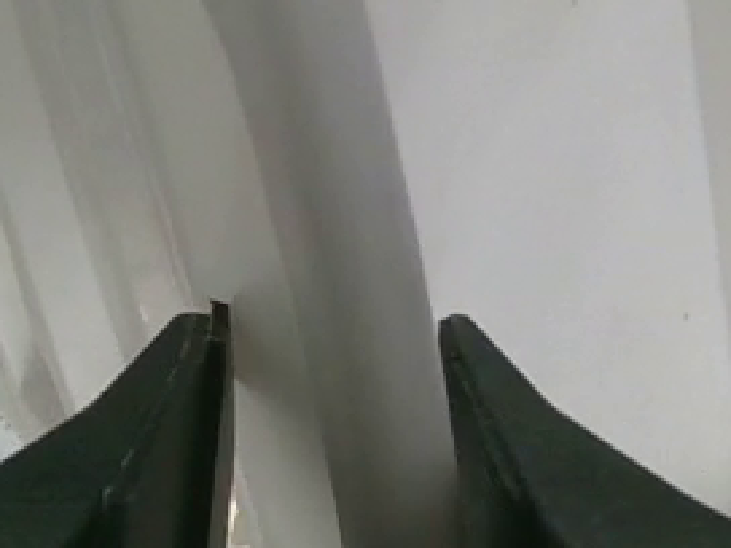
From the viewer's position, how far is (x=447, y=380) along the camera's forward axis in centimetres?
12.9

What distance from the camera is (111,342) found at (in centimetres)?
19.1

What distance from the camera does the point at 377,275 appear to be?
110 mm

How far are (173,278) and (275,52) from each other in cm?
5.6

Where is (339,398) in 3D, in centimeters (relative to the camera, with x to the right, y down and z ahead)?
(-0.3, 1.2, 11.6)

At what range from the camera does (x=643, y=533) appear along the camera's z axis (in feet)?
0.25

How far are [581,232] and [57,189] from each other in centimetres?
12.2

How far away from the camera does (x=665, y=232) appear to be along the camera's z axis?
268mm

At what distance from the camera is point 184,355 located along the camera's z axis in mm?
123

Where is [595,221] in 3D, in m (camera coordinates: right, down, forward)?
(0.051, -0.012, 0.259)

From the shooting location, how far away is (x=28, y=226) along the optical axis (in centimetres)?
20.9

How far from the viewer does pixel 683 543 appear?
0.07 m

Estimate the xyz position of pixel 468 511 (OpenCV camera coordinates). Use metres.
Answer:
(0.011, 0.024, 0.121)

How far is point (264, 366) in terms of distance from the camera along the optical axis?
0.14 meters

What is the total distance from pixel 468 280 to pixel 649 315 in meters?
0.05

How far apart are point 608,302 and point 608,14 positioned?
0.214 feet

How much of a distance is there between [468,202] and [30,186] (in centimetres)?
9.1
